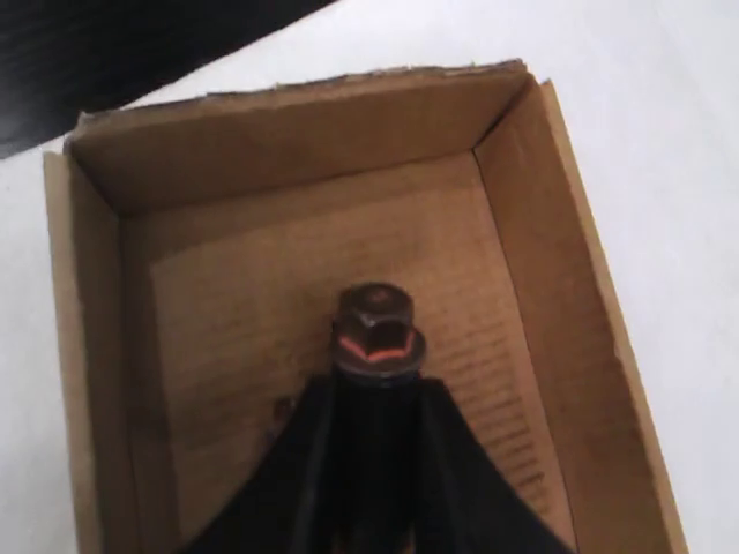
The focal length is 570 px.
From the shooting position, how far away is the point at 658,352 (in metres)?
0.198

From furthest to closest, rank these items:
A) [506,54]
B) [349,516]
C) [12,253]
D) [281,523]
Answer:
[506,54] > [12,253] > [349,516] > [281,523]

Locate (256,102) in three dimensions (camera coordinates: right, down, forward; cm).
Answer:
(-2.6, -3.5, 13.2)

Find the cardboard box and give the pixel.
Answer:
[525, 232]

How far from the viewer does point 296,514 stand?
0.076 metres

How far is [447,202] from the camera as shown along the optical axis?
0.616ft

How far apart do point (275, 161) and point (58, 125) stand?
63mm

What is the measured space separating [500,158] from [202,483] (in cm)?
12.9

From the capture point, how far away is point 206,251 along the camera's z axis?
0.537ft

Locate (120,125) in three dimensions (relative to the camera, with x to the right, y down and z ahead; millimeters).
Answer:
(-54, -28, 125)

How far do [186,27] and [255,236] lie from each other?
7.0cm

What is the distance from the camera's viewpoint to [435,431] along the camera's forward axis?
0.096 meters

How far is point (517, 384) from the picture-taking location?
184mm

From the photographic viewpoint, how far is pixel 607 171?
0.204m

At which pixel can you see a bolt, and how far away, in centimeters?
[379, 329], 9.7 centimeters

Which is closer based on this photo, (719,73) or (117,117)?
(117,117)

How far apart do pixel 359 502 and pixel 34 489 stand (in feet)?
0.302

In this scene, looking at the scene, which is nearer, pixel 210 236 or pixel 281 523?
pixel 281 523

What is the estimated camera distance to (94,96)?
0.167m
